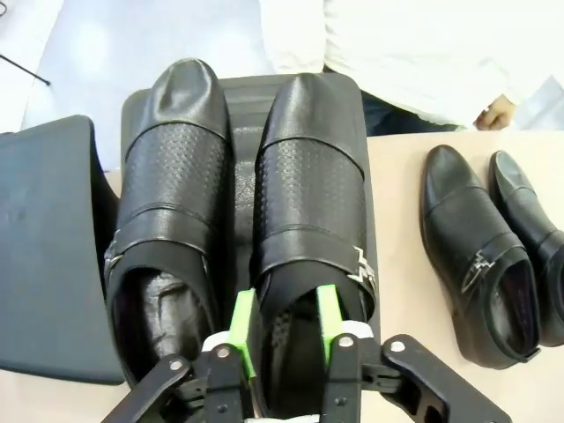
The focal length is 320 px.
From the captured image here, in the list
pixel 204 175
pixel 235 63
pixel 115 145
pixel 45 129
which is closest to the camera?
pixel 204 175

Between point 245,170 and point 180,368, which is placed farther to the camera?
point 245,170

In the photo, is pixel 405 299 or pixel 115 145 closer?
pixel 405 299

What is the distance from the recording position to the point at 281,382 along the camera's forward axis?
170mm

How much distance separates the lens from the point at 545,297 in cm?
27.7

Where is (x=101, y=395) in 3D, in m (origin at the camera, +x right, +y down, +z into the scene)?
(-0.209, 0.206, 0.287)

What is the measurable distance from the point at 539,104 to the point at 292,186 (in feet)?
4.63

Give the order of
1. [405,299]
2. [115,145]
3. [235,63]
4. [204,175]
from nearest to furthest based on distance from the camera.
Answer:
[204,175], [405,299], [115,145], [235,63]

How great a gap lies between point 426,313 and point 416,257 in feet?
0.22

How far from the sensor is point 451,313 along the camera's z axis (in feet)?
1.10

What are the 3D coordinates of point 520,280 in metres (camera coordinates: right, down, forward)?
(0.250, 0.067, 0.268)

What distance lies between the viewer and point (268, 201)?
0.661 feet

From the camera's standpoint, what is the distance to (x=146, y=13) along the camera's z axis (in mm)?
1362

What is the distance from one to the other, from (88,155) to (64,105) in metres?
1.38

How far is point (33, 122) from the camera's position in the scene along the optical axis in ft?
3.88

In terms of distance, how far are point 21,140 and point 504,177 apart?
1.831 ft

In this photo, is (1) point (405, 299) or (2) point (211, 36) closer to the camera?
(1) point (405, 299)

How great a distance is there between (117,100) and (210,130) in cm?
129.6

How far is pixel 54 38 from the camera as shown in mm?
1323

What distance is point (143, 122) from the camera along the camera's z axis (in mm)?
214

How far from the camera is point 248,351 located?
0.335ft

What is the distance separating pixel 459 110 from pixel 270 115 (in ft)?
1.21

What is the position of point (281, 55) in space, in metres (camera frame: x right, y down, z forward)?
(-0.003, -0.249, 0.454)
